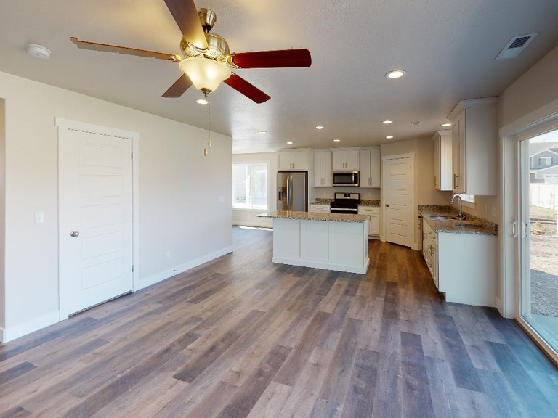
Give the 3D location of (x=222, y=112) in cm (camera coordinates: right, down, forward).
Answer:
(-76, -132, 390)

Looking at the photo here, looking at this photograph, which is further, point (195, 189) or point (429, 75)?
point (195, 189)

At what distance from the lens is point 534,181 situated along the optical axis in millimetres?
2572

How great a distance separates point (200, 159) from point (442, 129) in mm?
4326

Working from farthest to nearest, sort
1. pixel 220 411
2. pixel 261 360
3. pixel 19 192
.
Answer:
pixel 19 192 > pixel 261 360 > pixel 220 411

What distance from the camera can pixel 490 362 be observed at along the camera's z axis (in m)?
2.18

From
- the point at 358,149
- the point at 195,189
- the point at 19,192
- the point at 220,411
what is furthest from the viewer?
the point at 358,149

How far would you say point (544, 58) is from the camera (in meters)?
2.13

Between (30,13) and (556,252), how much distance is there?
405 cm

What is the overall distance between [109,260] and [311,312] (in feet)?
8.47

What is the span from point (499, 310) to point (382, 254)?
2677 mm

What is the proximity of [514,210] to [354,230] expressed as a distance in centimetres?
211

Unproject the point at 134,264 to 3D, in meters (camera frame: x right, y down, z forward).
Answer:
(-1.94, 0.75, 3.90)

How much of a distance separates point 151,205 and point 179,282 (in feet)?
3.89

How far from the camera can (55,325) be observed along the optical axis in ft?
9.89

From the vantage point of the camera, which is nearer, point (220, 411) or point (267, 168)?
point (220, 411)

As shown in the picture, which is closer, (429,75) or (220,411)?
(220,411)

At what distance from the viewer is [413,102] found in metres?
3.34

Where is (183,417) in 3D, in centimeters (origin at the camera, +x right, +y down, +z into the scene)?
(-58, 128, 175)

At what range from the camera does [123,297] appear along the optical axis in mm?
3736

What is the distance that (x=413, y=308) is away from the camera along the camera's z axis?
10.5 ft

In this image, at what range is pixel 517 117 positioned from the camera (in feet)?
8.58

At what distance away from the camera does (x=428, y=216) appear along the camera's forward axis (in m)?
4.66
